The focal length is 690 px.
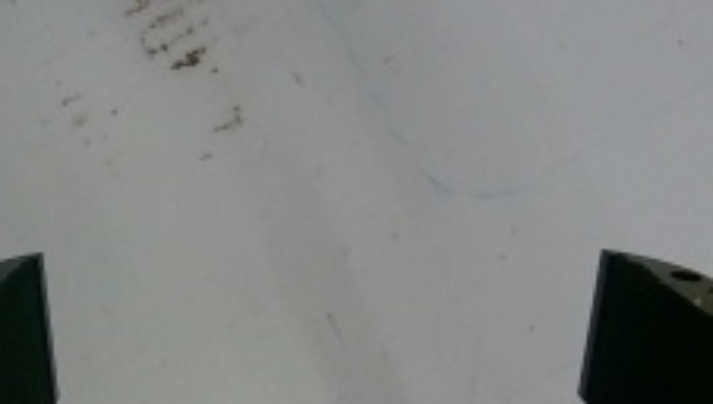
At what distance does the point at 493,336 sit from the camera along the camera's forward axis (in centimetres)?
29.2

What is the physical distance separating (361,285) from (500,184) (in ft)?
0.240

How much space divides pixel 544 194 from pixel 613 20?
0.275 feet

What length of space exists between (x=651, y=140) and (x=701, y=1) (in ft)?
0.221

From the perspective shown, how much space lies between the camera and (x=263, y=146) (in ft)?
0.963

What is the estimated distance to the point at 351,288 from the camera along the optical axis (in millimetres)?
288

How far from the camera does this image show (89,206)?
0.915ft

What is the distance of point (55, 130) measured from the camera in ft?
0.927

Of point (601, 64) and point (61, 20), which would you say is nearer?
point (61, 20)

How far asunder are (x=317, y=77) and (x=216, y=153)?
5.5 cm

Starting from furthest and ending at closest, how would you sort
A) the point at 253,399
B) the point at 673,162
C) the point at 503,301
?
the point at 673,162 > the point at 503,301 > the point at 253,399

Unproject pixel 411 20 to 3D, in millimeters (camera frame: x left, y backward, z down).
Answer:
(-22, -313, -79)

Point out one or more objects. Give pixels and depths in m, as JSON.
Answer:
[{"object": "sheet", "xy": [335, 345], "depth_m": 0.283}]

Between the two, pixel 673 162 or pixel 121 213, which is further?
pixel 673 162

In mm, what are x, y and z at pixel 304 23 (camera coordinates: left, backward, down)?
(24, -306, -78)

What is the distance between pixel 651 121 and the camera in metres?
0.318

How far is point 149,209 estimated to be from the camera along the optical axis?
28.2 cm

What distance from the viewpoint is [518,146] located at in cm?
30.9
